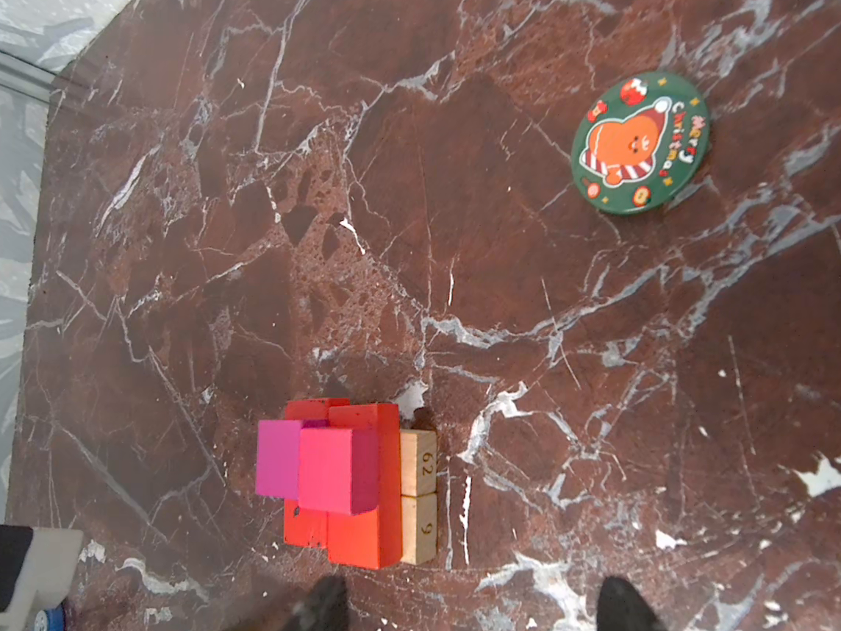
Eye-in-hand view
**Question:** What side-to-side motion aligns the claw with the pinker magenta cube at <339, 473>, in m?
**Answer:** Estimate: 0.046 m left.

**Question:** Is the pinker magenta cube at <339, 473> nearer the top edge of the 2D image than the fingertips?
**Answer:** Yes.

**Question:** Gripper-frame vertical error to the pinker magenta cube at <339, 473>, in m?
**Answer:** Go 0.049 m down.

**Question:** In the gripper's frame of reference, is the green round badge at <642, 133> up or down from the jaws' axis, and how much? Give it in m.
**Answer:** You'd move 0.062 m up.

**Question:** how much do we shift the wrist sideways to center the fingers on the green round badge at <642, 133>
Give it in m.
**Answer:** From here, 0.066 m right.

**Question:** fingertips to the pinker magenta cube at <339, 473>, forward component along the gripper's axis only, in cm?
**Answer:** Roughly 8.4 cm.

